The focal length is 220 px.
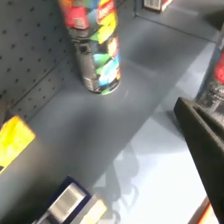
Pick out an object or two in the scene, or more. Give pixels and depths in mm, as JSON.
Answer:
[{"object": "back can", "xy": [92, 47], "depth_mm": 312}]

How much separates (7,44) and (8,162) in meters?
0.188

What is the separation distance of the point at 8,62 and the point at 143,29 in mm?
301

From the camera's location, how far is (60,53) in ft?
1.235

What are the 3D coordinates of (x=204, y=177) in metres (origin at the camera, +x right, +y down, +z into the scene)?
(0.040, 0.029, 0.105)

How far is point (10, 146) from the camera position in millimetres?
322

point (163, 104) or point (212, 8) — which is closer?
point (163, 104)

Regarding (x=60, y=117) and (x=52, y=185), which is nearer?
(x=52, y=185)

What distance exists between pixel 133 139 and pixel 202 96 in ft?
0.423

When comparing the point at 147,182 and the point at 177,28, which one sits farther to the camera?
the point at 177,28

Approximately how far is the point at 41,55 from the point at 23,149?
16.1cm

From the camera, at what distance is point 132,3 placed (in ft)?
1.568

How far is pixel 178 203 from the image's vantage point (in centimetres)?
30.5

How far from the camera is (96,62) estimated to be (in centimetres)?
33.6

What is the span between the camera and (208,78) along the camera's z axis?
243 millimetres

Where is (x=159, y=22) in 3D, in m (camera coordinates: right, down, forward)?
(0.098, -0.190, 0.490)

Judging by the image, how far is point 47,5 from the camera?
12.18 inches

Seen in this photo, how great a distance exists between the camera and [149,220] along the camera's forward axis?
11.59 inches
